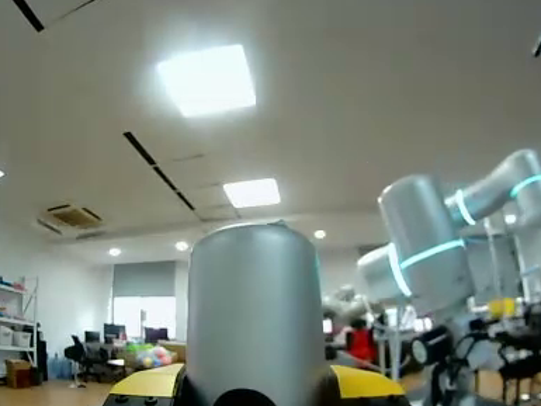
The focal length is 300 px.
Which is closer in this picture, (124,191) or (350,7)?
(350,7)

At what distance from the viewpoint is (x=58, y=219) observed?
12.335 feet

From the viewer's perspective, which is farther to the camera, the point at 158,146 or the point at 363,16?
the point at 158,146

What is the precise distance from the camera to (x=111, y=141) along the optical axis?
2460 millimetres

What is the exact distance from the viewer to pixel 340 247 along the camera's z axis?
18.027 ft

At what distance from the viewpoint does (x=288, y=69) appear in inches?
79.32

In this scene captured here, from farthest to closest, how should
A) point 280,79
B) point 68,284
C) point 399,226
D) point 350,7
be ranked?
point 68,284 → point 280,79 → point 350,7 → point 399,226

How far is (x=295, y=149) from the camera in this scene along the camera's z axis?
2.930m

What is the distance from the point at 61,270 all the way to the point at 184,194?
3382 millimetres

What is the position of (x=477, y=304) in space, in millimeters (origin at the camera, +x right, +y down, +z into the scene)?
(4174, 1871, 4665)

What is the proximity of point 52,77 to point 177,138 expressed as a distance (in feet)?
4.202

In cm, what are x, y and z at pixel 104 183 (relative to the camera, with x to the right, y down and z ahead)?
(-192.5, -27.9, 309.9)

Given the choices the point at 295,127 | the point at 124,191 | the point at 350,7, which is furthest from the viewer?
the point at 124,191

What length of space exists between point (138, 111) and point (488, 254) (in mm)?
6055

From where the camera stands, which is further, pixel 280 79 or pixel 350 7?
pixel 280 79

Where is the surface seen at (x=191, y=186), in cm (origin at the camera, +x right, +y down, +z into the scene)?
(-91.6, -20.9, 340.8)

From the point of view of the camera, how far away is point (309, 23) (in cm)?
165.2

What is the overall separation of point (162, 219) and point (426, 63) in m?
3.885

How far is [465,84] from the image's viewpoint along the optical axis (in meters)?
2.019

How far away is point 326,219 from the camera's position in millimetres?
4430

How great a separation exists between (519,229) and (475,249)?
3.532 feet

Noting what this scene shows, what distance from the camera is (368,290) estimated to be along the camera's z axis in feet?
1.809

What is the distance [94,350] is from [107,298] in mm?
1292
